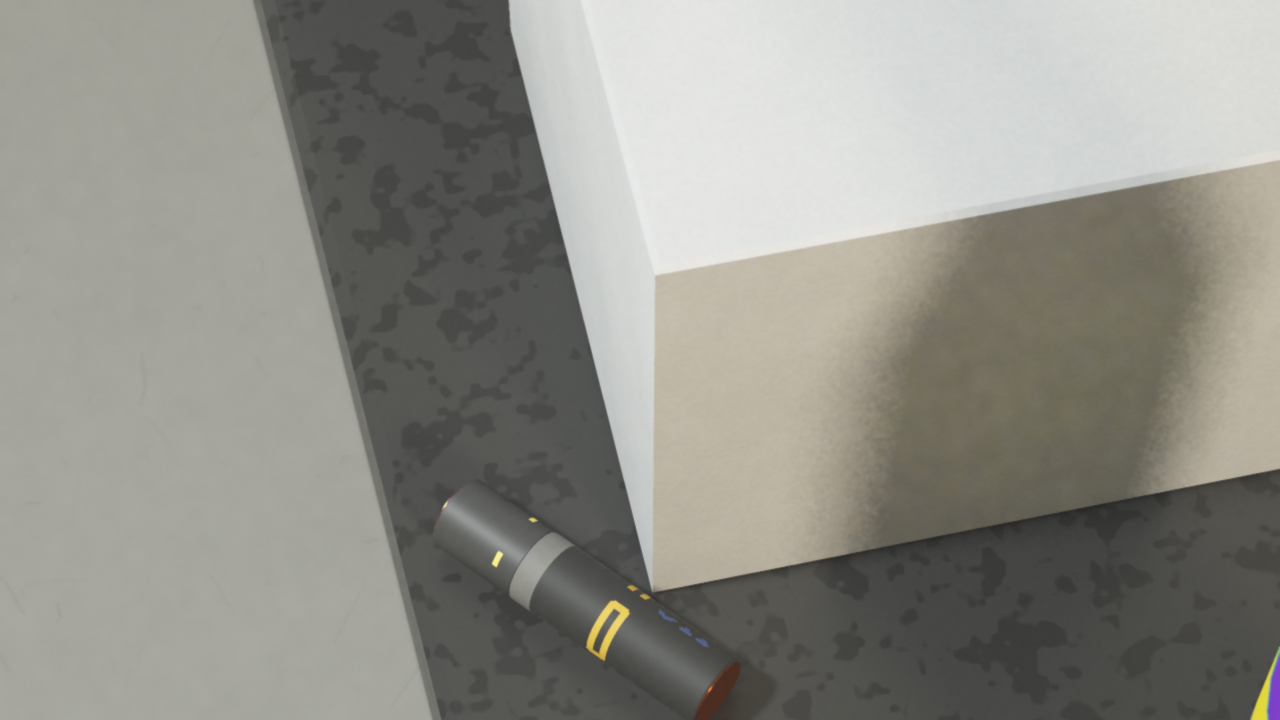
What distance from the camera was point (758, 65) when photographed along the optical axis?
343mm

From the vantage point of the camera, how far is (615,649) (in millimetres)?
381

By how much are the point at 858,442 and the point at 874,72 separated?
52 mm

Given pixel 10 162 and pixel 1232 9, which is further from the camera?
pixel 10 162

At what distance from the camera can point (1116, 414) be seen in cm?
38.0

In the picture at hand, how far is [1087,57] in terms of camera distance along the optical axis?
1.128 feet

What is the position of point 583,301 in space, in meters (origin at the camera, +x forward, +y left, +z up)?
(0.412, 0.008, 0.008)

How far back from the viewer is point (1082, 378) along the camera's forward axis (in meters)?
0.370

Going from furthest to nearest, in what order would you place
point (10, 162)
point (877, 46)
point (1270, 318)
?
point (10, 162) → point (1270, 318) → point (877, 46)

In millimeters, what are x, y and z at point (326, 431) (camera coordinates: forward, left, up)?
(1212, 129, -29)

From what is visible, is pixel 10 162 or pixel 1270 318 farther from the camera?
pixel 10 162

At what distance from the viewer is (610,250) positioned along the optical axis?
367 mm

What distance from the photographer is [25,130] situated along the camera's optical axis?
129.3 cm

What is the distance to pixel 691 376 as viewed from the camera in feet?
1.144

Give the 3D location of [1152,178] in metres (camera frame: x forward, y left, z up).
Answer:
(0.335, -0.058, 0.021)

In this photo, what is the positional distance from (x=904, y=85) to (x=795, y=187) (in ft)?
0.064

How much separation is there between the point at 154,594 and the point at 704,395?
848mm

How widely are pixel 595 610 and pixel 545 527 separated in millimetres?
15

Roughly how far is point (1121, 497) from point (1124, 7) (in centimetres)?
8.0

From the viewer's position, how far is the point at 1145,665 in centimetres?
38.9

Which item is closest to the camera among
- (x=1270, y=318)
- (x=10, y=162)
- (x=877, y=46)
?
(x=877, y=46)

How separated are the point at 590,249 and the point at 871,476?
4.8 centimetres
